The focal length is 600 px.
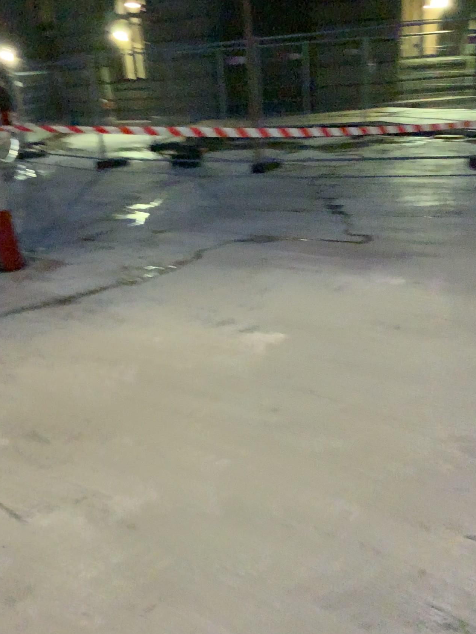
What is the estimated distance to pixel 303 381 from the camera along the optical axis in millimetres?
2991

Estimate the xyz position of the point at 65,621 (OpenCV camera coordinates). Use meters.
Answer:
(-0.49, 0.87, 1.75)

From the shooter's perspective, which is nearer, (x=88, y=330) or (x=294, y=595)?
(x=294, y=595)

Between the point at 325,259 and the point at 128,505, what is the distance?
319 cm

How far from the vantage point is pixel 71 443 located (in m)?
2.63

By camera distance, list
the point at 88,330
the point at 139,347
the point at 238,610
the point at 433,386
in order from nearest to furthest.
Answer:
the point at 238,610
the point at 433,386
the point at 139,347
the point at 88,330

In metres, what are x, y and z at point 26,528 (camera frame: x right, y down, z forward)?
(-0.74, 0.74, 2.13)

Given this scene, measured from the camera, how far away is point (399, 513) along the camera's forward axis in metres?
2.03

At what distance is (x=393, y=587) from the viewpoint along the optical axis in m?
1.75

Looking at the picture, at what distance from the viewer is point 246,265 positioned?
497 centimetres

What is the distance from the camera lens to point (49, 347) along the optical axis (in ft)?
12.0

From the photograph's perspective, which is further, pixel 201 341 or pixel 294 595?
pixel 201 341

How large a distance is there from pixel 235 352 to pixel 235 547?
1516 millimetres

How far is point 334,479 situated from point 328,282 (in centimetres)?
236

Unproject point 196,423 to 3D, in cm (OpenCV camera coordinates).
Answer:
(-19, 47, 269)

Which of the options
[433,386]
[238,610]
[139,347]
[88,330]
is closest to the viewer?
[238,610]

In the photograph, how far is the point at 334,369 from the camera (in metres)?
3.08

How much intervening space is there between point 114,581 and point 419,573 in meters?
0.93

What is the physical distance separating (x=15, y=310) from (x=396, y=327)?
2.64 meters

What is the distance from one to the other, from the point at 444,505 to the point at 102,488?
1246 mm

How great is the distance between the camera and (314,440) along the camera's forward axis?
2.48 meters

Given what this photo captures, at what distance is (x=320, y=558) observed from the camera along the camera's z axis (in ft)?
6.15
